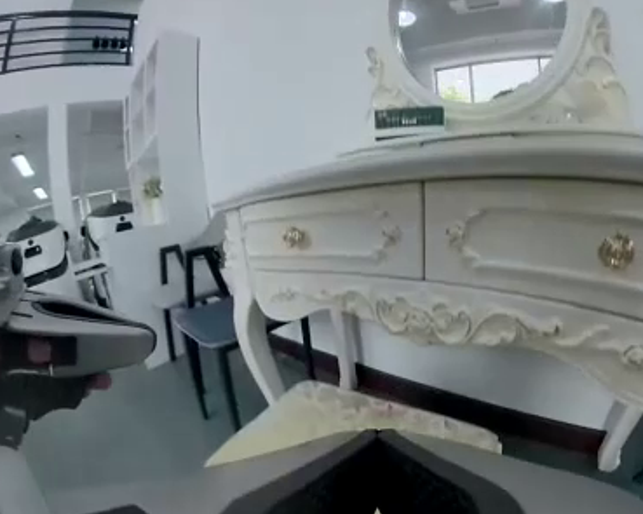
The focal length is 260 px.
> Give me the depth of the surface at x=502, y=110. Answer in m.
0.316 meters.
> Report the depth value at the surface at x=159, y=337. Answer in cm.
128.2 centimeters.
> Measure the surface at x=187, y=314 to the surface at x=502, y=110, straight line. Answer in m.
1.007 meters.
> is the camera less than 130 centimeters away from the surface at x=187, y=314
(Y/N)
Y.
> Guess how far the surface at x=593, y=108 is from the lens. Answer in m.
0.223 meters.
